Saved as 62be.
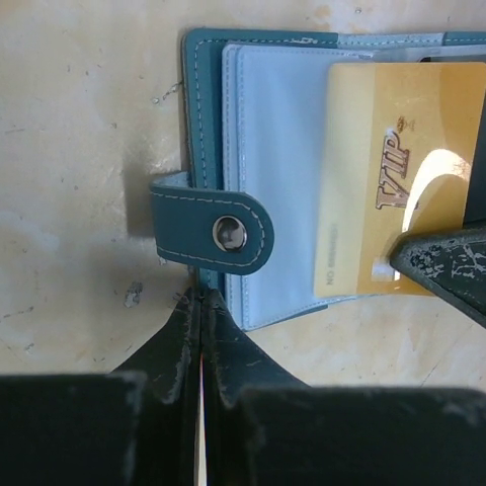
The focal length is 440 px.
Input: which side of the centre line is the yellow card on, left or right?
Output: right
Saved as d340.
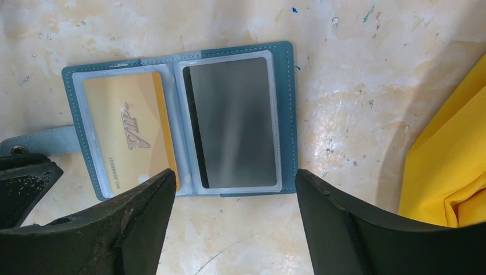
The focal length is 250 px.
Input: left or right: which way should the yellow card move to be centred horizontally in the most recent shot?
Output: right
